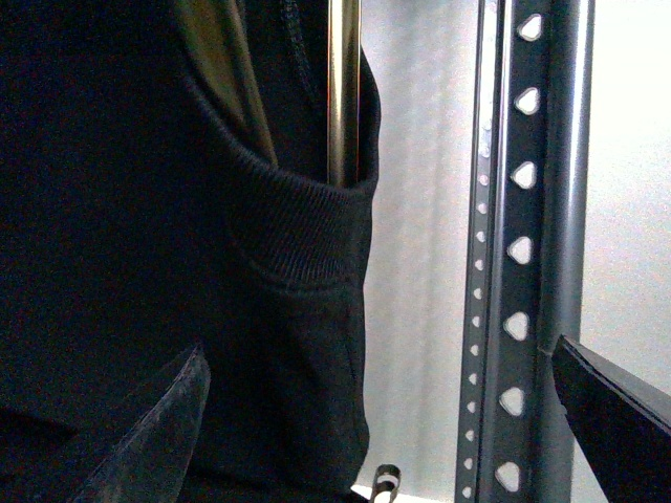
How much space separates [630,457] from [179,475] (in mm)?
88

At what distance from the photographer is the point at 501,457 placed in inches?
12.08

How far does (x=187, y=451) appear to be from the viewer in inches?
3.53

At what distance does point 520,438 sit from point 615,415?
0.255 metres

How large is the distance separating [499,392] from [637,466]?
0.831 feet

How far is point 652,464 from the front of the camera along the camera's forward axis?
0.235 ft

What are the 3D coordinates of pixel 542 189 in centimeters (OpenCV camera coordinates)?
(14.9, -4.9, 30.0)

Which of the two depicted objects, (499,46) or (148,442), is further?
(499,46)

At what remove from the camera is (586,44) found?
28.3cm

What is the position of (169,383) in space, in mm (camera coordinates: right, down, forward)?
(-34, 26, 84)

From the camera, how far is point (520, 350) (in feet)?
0.996

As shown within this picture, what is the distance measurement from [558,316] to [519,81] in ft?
0.570

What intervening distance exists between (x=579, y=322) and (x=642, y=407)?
23.7 centimetres

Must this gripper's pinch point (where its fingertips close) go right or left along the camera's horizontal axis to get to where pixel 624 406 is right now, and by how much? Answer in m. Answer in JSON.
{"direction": "right", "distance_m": 0.047}

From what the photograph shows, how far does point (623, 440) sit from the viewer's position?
0.079 metres

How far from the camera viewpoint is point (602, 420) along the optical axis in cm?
8.0

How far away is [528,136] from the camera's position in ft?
0.996

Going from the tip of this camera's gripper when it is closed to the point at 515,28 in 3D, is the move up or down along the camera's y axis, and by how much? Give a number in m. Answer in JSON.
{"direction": "up", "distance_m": 0.194}

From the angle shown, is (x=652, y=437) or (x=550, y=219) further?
(x=550, y=219)

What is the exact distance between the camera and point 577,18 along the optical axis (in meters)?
0.286

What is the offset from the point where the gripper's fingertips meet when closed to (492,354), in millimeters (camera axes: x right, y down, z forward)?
(111, 52, 215)

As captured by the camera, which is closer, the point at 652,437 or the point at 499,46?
the point at 652,437

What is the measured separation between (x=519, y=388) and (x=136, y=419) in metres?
0.293

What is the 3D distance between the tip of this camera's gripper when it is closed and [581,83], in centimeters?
28.0

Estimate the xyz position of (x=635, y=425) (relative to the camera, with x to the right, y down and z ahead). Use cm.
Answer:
(5.4, 3.1, 7.5)
